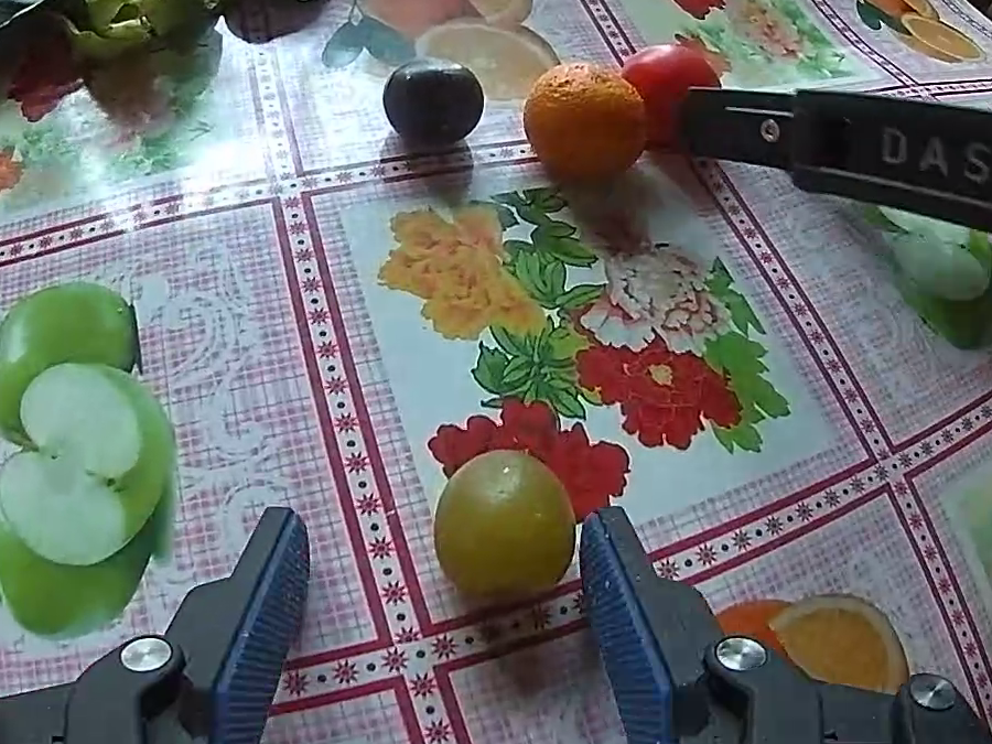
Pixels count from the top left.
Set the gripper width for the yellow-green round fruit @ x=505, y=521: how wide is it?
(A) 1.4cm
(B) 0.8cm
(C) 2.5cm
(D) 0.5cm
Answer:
(C)
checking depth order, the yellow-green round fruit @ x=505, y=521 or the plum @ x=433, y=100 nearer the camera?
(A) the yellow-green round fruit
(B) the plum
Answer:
(A)
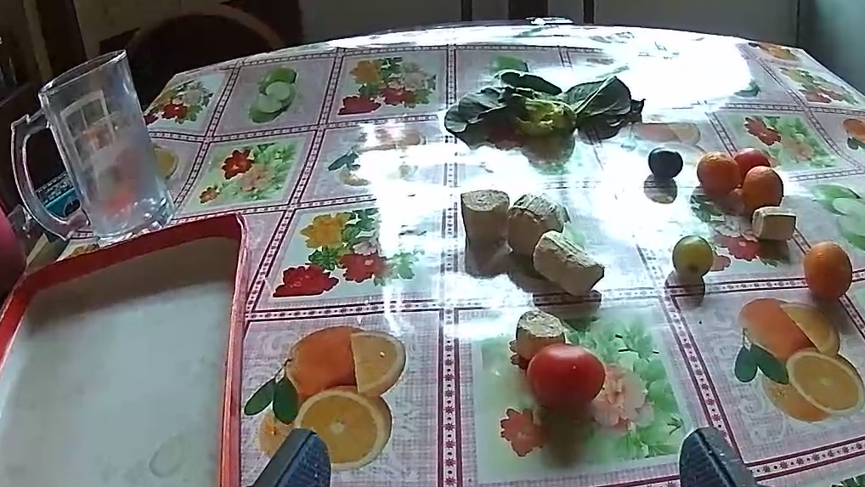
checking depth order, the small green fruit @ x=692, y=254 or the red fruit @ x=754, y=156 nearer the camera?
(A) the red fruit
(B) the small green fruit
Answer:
(B)
